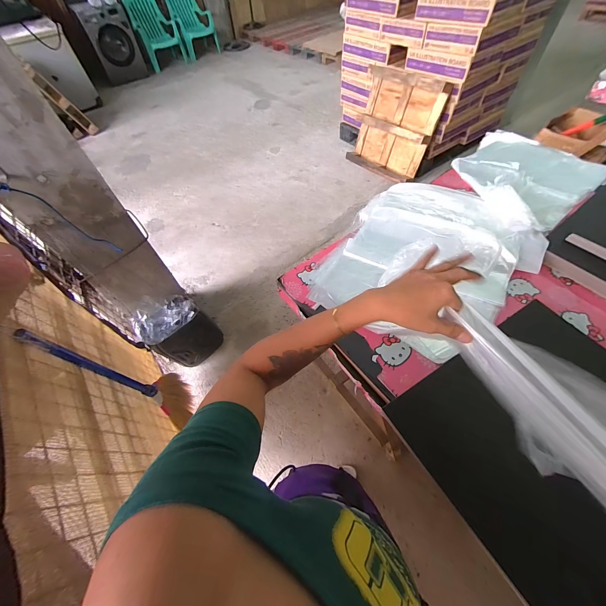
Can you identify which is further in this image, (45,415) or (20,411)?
(45,415)

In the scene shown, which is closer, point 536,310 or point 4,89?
point 536,310

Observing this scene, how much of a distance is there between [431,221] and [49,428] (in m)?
1.09

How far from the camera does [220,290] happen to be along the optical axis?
2.01m

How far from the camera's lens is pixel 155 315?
142.0 centimetres

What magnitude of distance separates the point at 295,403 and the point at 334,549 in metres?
1.30

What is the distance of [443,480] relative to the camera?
52.9 cm

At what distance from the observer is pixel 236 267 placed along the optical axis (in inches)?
83.93

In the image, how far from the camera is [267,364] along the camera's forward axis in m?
0.38

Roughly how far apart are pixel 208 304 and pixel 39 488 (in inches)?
59.33

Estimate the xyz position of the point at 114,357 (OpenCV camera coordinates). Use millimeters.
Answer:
(-700, 203, 1015)

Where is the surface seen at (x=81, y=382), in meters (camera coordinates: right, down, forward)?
(-0.598, 0.216, 0.739)

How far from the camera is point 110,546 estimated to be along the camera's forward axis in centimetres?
17.4

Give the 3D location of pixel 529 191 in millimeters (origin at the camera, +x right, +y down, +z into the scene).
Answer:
(804, -398, 970)

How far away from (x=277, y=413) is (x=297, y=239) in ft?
4.61

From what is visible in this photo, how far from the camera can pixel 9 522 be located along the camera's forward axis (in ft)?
1.24

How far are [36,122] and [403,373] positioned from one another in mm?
1286

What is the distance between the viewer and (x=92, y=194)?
102.3 cm

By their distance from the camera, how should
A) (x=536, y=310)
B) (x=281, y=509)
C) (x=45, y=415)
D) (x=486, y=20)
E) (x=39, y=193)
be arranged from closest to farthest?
(x=281, y=509) → (x=45, y=415) → (x=536, y=310) → (x=39, y=193) → (x=486, y=20)

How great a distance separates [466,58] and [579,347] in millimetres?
2372

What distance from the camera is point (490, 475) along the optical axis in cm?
49.2

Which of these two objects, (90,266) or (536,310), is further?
(90,266)

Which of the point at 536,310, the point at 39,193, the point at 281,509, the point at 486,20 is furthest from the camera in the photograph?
the point at 486,20
